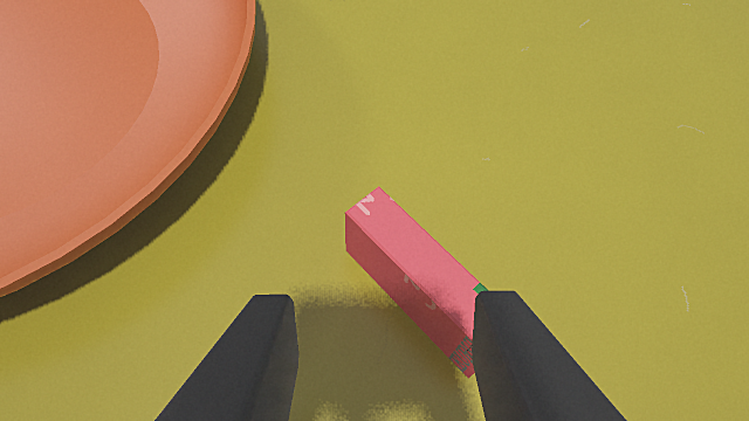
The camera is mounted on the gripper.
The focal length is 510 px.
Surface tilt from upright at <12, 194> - 90°
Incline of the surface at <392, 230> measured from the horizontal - 0°
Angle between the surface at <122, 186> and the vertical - 67°
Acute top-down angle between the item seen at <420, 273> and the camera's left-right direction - 47°
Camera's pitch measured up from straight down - 28°
